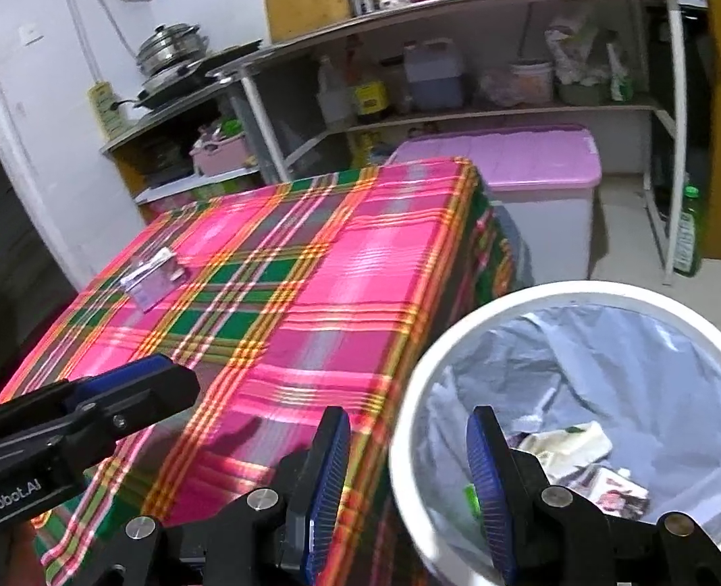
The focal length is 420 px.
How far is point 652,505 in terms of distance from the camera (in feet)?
0.734

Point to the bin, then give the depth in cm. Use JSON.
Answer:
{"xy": [577, 292], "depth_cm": 28.6}

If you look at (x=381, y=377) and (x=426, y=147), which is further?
(x=426, y=147)

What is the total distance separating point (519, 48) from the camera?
103.3 cm

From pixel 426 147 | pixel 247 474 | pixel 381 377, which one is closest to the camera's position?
pixel 247 474

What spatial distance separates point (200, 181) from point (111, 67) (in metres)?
0.709

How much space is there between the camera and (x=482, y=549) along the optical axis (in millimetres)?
220

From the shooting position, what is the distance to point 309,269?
382 millimetres

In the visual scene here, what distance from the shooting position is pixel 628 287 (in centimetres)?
27.0

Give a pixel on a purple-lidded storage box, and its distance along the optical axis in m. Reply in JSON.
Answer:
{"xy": [516, 161], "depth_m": 0.877}

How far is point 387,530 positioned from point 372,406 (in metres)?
0.080

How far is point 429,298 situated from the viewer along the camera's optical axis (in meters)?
0.311

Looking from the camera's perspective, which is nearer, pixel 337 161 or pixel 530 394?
pixel 530 394

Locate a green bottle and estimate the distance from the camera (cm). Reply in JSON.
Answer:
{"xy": [688, 231], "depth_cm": 76.1}

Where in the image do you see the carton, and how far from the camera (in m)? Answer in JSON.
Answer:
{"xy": [155, 275], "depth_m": 0.436}

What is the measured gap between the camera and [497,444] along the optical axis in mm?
96

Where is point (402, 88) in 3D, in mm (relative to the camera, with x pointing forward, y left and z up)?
(1155, -115, 626)

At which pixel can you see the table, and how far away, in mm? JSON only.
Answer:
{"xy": [307, 296], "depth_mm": 347}

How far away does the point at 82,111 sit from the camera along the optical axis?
3.865 ft

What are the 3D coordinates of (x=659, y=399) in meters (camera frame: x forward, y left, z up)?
(0.256, -0.233, -0.082)

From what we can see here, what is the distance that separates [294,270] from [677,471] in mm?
374

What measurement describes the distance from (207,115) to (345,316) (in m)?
1.219
